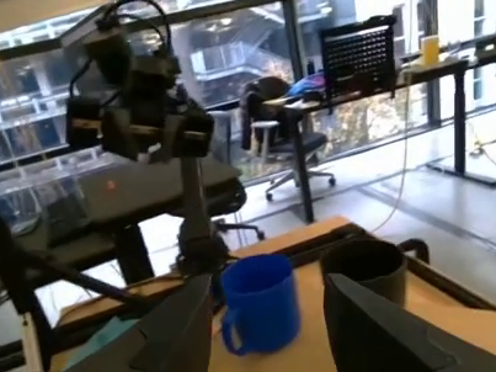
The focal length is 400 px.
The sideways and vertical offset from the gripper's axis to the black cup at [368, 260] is 12 cm to the right and 12 cm down.
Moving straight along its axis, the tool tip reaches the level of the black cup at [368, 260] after 27 cm.
